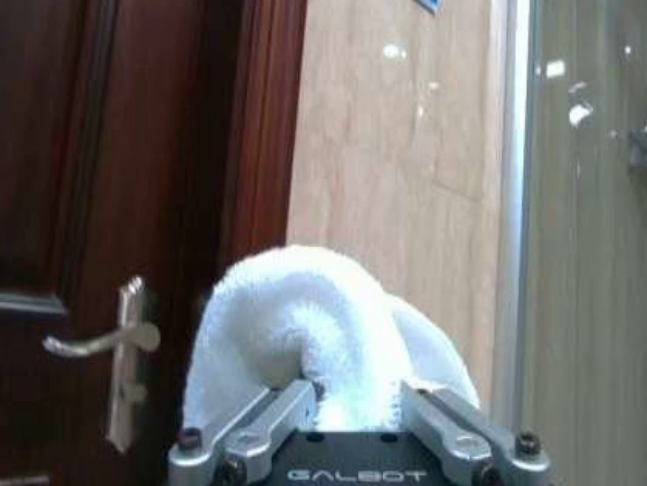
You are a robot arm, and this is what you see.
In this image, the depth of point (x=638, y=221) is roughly 831 millimeters.
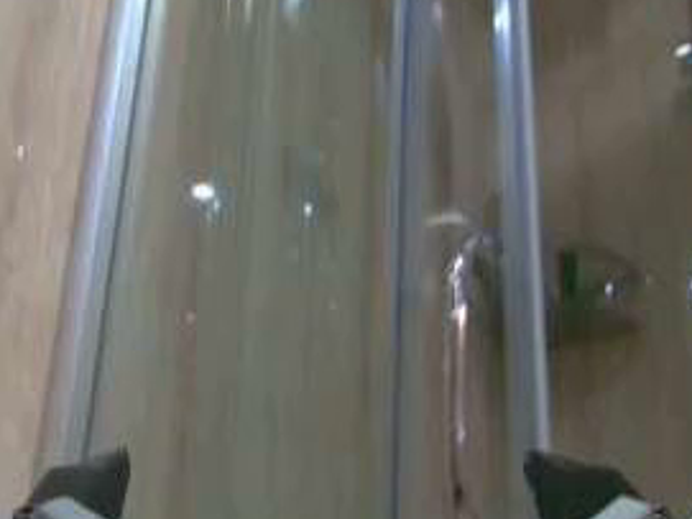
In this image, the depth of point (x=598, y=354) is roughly 1336 millimeters.
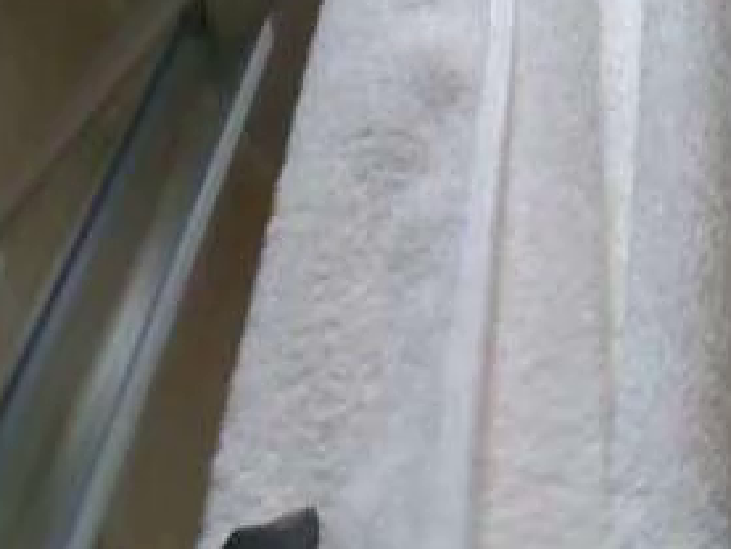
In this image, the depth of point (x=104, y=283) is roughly 486 millimeters.
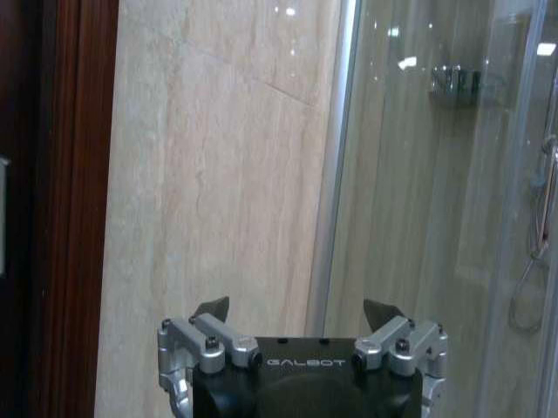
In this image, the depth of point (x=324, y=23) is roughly 704 millimeters.
